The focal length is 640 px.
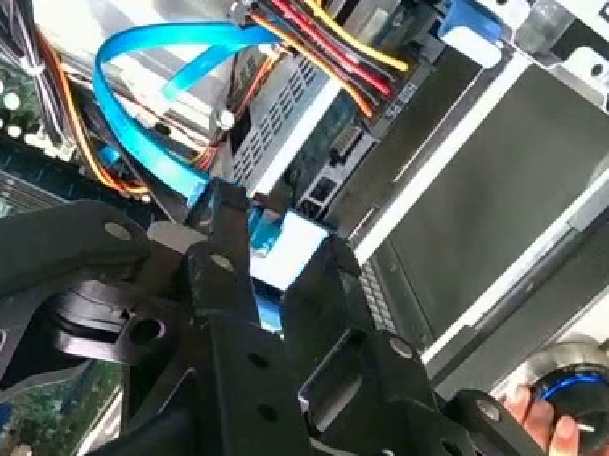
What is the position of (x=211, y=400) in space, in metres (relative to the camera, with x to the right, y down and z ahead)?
(-0.012, 0.022, 0.079)

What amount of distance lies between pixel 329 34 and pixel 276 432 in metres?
0.125

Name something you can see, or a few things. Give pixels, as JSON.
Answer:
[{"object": "disk", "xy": [295, 260]}]

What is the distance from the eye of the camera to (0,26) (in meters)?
0.234

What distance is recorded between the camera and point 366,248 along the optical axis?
0.213 metres

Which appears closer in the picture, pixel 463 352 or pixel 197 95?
pixel 463 352

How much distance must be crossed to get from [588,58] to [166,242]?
0.132m

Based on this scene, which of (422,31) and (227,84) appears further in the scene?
(227,84)

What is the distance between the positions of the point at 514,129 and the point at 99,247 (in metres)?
0.214

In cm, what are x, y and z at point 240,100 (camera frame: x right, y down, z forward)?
(-2.6, -5.1, 26.3)

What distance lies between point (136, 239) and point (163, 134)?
8.94 inches

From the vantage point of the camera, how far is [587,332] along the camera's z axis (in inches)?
18.35

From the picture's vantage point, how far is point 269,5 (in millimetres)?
176

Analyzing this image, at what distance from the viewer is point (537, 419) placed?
448mm

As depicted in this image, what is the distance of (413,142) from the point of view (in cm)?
19.9

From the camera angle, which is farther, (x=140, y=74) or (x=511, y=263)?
(x=140, y=74)

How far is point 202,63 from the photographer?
0.848 feet

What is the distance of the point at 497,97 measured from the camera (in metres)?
0.193
